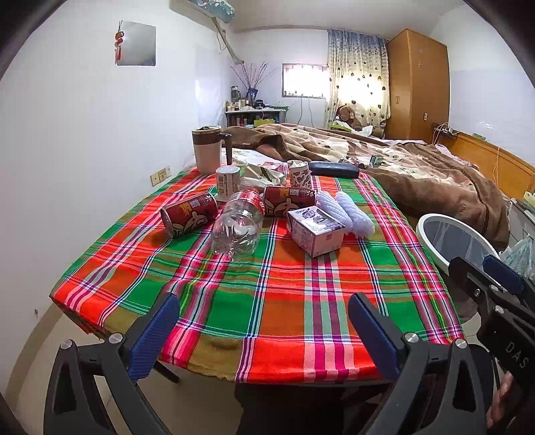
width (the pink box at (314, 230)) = 8 cm
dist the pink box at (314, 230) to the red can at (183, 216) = 19 cm
